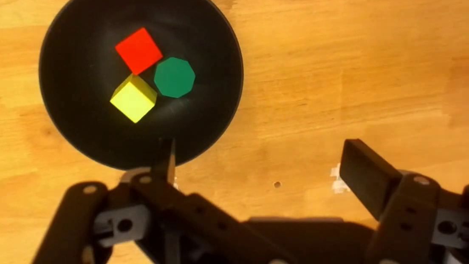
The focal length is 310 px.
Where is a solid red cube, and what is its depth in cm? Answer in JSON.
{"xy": [137, 49], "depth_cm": 29.3}
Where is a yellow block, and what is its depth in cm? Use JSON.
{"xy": [134, 96], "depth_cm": 28.3}
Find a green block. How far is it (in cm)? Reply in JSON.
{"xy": [175, 75], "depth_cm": 30.5}
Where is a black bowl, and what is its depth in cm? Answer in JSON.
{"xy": [131, 1], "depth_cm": 27.7}
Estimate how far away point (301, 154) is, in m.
0.399
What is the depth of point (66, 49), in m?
0.270
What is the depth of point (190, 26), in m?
0.289
